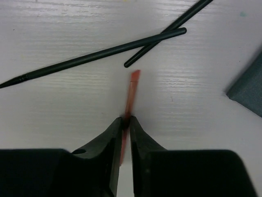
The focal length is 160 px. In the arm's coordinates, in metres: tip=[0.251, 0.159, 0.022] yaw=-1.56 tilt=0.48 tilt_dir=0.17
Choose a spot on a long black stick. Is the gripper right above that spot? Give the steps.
Long black stick: at (98, 53)
Spot straight below the gripper: (126, 120)
Gap right in the image ≈ -0.018 m
Gap up in the image ≈ 0.060 m
Image right, in the arm's axes = (cos(yaw), sin(yaw)) = (cos(-1.56), sin(-1.56)) = (0.011, -1.000)
Image up, in the arm's axes = (-sin(yaw), cos(yaw)) = (1.000, 0.011)
Move = gap right × image right + gap up × image up = -0.018 × (0.011, -1.000) + 0.060 × (1.000, 0.011) = (0.060, 0.019) m
Target = tip + move = (0.251, 0.159) + (0.060, 0.019) = (0.311, 0.178) m
Distance to move = √(0.060² + 0.019²) = 0.063 m
Lined up (within 0.02 m)? 0.063 ≥ 0.02, so no
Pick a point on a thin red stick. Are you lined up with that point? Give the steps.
Thin red stick: at (131, 92)
Spot straight below the gripper: (126, 120)
Gap right in the image ≈ 0.005 m
Gap up in the image ≈ 0.028 m
Image right, in the arm's axes = (cos(yaw), sin(yaw)) = (cos(-1.56), sin(-1.56)) = (0.011, -1.000)
Image up, in the arm's axes = (-sin(yaw), cos(yaw)) = (1.000, 0.011)
Move = gap right × image right + gap up × image up = 0.005 × (0.011, -1.000) + 0.028 × (1.000, 0.011) = (0.028, -0.005) m
Target = tip + move = (0.251, 0.159) + (0.028, -0.005) = (0.279, 0.154) m
Distance to move = √(0.028² + (-0.005)²) = 0.028 m
Lined up (within 0.02 m)? 0.028 ≥ 0.02, so no
